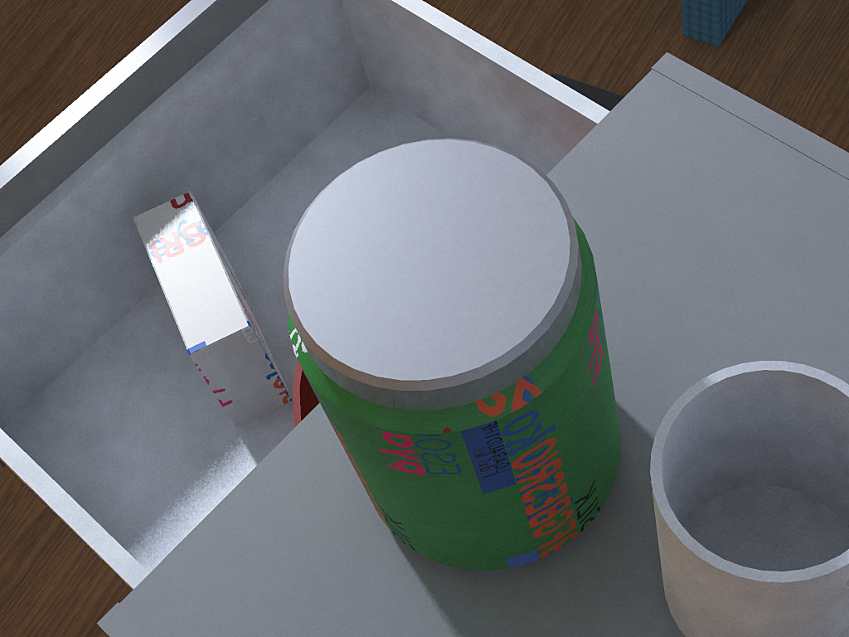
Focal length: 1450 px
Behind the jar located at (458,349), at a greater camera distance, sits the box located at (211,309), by 24.4 cm.
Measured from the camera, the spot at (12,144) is 227.7 cm away.
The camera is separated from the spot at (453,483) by 41.5 cm.
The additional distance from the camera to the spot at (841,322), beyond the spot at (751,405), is 7.8 cm.
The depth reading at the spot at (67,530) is 190.6 cm.
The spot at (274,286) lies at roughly 70.5 cm from the camera.
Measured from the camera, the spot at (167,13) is 236.3 cm away.
